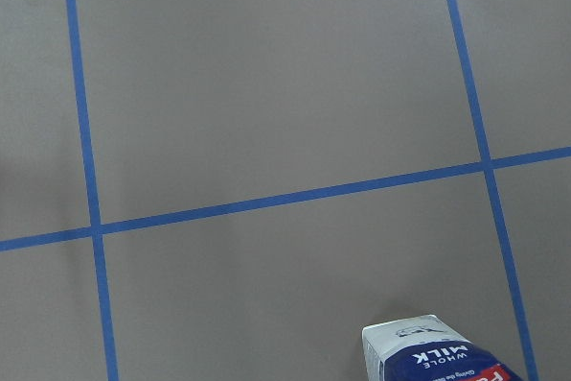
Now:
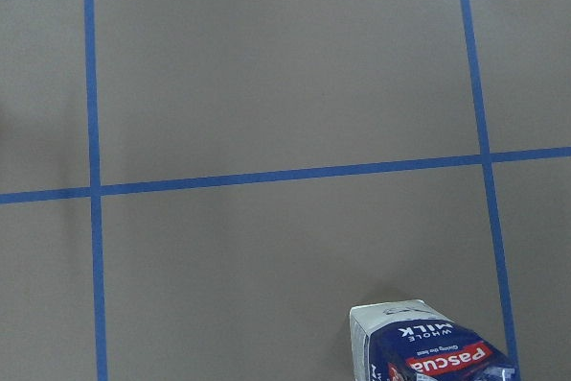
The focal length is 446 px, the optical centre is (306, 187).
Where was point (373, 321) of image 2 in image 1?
[386, 344]
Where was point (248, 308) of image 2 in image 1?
[259, 337]
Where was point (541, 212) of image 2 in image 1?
[548, 215]
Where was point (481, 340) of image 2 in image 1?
[497, 362]
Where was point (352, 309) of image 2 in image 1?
[364, 329]
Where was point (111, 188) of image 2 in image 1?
[112, 226]
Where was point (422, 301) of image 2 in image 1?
[434, 316]
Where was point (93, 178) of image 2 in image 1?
[93, 218]
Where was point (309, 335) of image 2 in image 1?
[323, 359]
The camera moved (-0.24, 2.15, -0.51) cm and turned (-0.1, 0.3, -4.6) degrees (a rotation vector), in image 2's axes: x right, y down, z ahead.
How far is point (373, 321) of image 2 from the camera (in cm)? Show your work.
Match in image 1: (386, 344)
Lens distortion: small
Without the rotation = (386, 344) rotated by (0.1, -0.3, 4.6) degrees = (371, 349)
Disparity in y = 349 - 321 = 28 px
Pixels from centre = 349 - 187 = 162 px
Depth = (focal length · move down - pixels from centre · move ahead) / disparity = (446 · 2.15 - 162 · (-0.51)) / 28 = (958.9 - (-82.62)) / 28 = 1041.52 / 28 = 37.2 cm
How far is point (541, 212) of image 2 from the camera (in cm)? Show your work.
Match in image 1: (548, 215)
Lens distortion: small
Without the rotation = (548, 215) rotated by (0.1, -0.3, 4.6) degrees = (542, 233)
Disparity in y = 233 - 212 = 21 px
Pixels from centre = 233 - 187 = 46 px
Depth = (focal length · move down - pixels from centre · move ahead) / disparity = (446 · 2.15 - 46 · (-0.51)) / 21 = (958.9 - (-23.46)) / 21 = 982.36 / 21 = 46.8 cm
